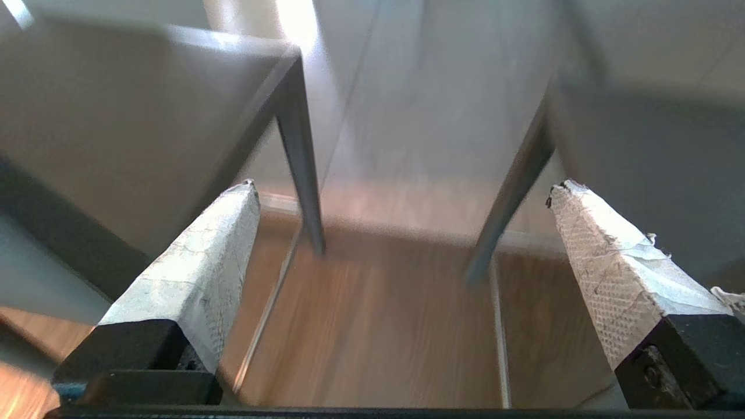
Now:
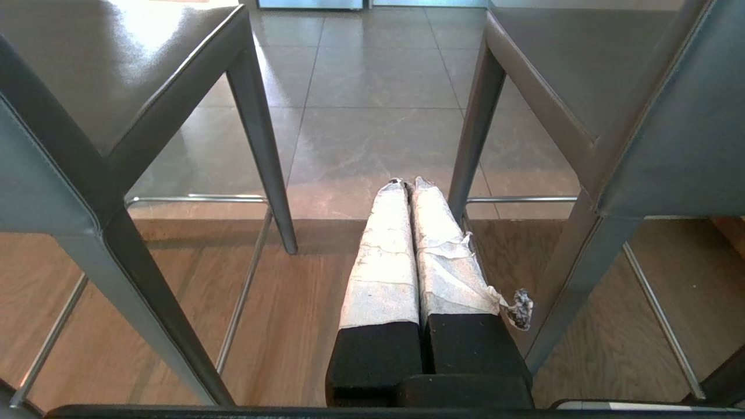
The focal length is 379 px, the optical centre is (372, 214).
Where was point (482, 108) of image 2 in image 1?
[531, 162]
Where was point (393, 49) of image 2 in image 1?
[453, 26]
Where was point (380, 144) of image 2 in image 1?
[422, 143]
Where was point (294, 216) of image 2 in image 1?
[326, 216]
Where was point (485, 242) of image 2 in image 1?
[511, 275]
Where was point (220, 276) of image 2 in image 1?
[251, 269]
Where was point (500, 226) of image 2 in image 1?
[528, 260]
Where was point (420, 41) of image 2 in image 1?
[484, 20]
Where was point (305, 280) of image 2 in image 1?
[330, 285]
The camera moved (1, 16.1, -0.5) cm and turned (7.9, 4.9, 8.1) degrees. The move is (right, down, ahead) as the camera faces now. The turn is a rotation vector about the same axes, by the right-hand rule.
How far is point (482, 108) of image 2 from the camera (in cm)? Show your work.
Same point in image 1: (531, 162)
Lens distortion: small
With the camera's turn undone = (531, 162) rotated by (-7.9, -4.9, -8.1) degrees = (488, 197)
Parallax in y = 197 - 108 = 89 px
Pixels from centre = 197 - 214 = -17 px
Depth = (focal length × move down - pixels from centre × move ahead) / parallax = (379 × 16.1 - (-17) × (-0.5)) / 89 = (6101.9 - 8.5) / 89 = 6093.4 / 89 = 68.5 cm
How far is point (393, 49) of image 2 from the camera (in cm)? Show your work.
Same point in image 1: (453, 26)
Lens distortion: small
With the camera's turn undone = (453, 26) rotated by (-7.9, -4.9, -8.1) degrees = (394, 82)
Parallax in y = 82 - 49 = 33 px
Pixels from centre = 82 - 214 = -132 px
Depth = (focal length × move down - pixels from centre × move ahead) / parallax = (379 × 16.1 - (-132) × (-0.5)) / 33 = (6101.9 - 66) / 33 = 6035.9 / 33 = 182.9 cm
